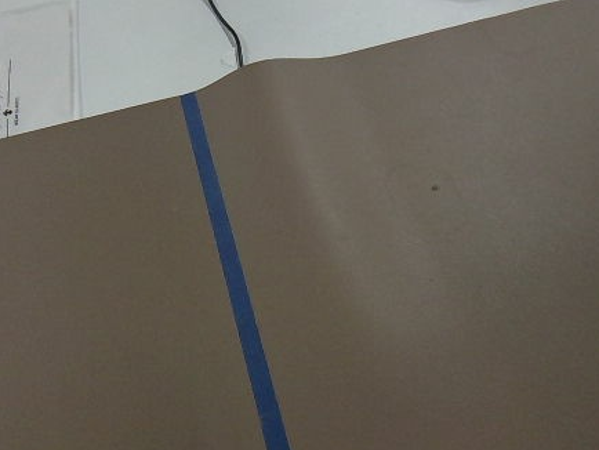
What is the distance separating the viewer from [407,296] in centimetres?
32.7

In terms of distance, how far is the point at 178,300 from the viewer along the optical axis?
1.089ft

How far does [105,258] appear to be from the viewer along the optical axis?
34.7cm

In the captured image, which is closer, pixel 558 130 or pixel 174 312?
pixel 174 312

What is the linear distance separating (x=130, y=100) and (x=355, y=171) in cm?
26.0

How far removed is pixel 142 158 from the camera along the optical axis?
38.2 cm

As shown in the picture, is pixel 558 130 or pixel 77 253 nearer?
pixel 77 253

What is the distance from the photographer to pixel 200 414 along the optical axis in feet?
0.987

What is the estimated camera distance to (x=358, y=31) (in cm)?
57.6

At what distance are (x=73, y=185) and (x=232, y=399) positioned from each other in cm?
16.2

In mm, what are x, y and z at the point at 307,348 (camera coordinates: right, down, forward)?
(4, 60, 315)

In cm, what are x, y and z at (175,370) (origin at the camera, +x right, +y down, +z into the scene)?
(-6.0, 7.1, 31.2)

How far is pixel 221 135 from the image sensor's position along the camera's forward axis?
0.387 m

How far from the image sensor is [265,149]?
37.9 cm

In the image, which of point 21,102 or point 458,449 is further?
point 21,102

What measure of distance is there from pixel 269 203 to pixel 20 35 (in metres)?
0.378

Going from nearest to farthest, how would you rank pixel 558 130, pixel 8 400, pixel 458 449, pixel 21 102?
pixel 458 449 → pixel 8 400 → pixel 558 130 → pixel 21 102

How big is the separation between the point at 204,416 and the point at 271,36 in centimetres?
38.0

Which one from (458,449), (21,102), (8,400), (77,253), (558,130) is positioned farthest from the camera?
(21,102)

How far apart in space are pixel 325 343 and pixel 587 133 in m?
0.198

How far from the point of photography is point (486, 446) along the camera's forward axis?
0.941 feet

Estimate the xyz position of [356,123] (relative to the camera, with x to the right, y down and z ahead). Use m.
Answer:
(0.034, -0.061, 0.387)

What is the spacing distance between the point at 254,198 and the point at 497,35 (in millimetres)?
196
